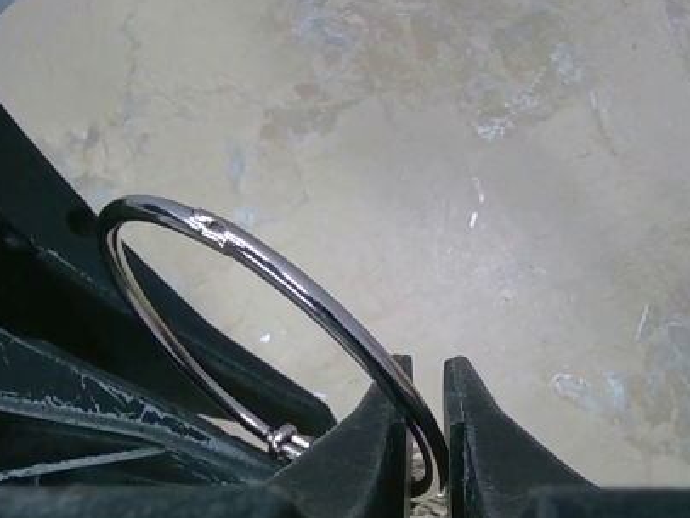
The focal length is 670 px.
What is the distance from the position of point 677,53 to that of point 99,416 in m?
0.360

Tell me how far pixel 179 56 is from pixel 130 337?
0.403 metres

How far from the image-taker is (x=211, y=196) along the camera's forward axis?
19.08 inches

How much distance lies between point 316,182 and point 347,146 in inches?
1.22

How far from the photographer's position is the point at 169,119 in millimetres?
522

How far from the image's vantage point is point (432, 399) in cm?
13.1

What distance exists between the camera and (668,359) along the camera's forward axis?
1.070 ft

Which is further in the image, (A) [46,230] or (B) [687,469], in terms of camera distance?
(B) [687,469]

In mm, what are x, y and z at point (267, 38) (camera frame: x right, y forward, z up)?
(-54, 502, 159)

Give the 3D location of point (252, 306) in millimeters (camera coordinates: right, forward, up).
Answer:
(-59, 445, -31)

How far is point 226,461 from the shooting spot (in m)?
0.160

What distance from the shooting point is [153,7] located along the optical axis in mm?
562

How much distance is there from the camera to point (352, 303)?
41.4cm

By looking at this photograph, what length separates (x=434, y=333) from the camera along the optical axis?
1.268 ft

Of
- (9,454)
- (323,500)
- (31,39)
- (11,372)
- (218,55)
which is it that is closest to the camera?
(323,500)

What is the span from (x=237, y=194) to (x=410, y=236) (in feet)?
0.440

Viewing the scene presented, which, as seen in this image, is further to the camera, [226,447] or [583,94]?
[583,94]

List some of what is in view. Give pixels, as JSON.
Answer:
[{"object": "ring", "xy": [305, 294]}]
